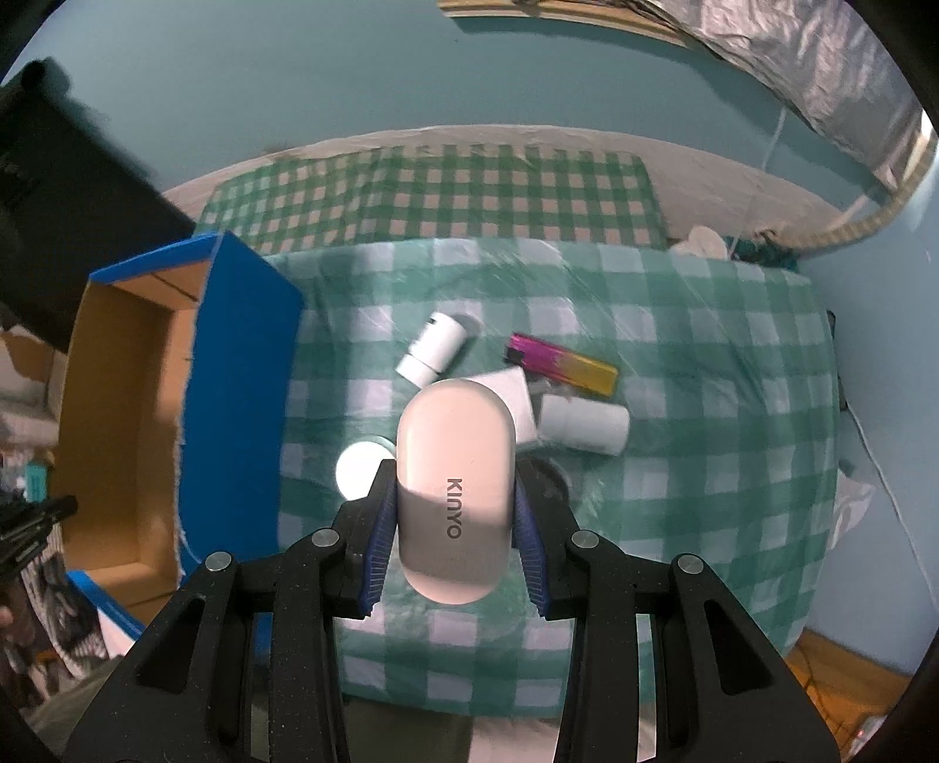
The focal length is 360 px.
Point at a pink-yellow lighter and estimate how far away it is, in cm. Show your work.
Location: (561, 364)
Edge pixels: (507, 346), (616, 385)
Size in the image = sqrt((616 - 507)^2 + (385 - 346)^2) = 116 px
Physical size ≈ 8.1 cm
Depth = focal length * physical size / size in the image = 360 * 8.1 / 116 = 25.1 cm
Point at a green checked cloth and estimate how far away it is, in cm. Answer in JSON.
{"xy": [675, 329], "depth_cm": 24.4}
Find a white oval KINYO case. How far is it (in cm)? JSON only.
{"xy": [455, 488], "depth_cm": 9.9}
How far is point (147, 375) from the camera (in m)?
0.300
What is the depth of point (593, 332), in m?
0.253
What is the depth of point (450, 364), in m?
0.262
